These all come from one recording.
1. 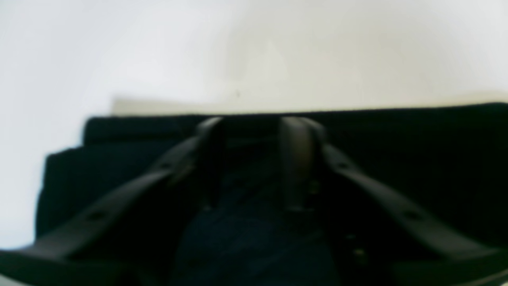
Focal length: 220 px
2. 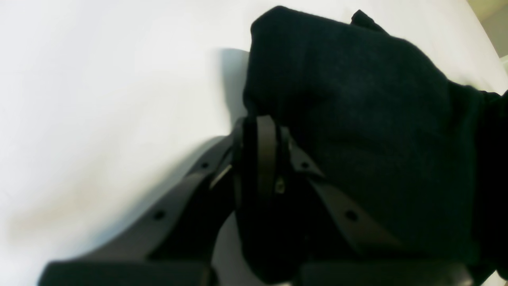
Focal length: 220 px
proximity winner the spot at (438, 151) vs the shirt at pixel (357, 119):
The shirt at pixel (357, 119)
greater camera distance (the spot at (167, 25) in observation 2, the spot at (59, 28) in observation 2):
The spot at (167, 25) in observation 2
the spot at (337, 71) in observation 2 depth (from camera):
14.6 cm
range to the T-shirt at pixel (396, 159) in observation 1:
13.5 cm
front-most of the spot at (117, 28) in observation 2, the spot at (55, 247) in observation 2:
The spot at (55, 247) in observation 2
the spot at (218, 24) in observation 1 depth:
17.7 cm
